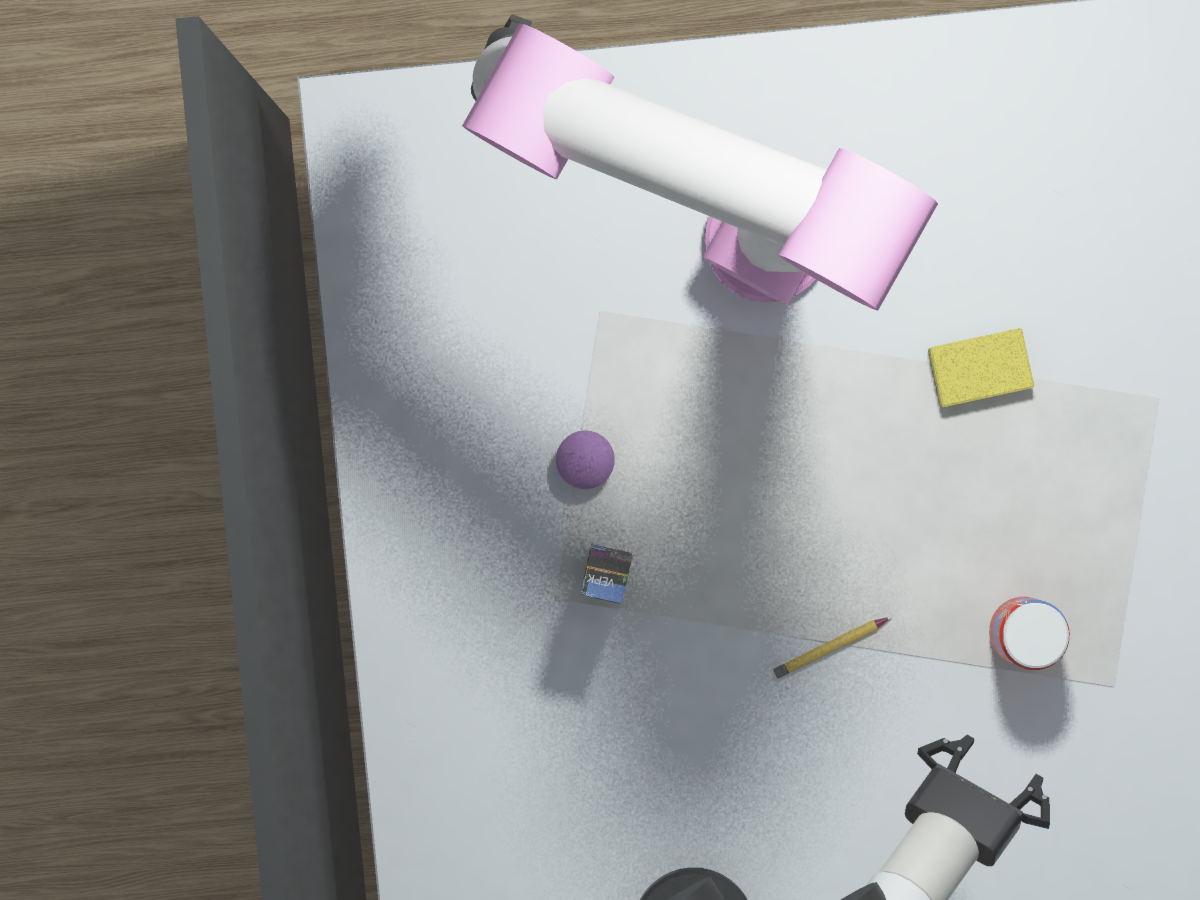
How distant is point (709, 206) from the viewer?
4072 mm

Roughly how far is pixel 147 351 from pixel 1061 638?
125.5cm

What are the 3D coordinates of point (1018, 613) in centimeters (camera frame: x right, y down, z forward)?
(39.1, 15.3, 463.6)

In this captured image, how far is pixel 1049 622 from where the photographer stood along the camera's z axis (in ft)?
15.211

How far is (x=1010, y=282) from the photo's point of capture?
188.53 inches

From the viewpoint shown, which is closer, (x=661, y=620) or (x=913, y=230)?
(x=913, y=230)

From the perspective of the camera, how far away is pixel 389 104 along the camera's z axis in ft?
15.714

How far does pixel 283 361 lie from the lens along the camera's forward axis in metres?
4.904

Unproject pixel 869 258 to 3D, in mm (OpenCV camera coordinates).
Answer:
(216, -154, 3982)

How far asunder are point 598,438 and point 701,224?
23.4cm

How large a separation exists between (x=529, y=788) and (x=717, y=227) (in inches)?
22.46

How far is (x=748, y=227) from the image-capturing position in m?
4.058

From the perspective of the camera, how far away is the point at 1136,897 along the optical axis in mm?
4786

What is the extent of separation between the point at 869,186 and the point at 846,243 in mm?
49

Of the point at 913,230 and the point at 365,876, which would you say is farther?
the point at 365,876

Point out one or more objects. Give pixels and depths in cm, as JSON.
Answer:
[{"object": "box", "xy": [606, 574], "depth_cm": 459.8}, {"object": "pen", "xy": [829, 647], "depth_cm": 477.4}]

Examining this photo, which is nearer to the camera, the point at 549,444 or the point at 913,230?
the point at 913,230

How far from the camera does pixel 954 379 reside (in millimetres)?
4752
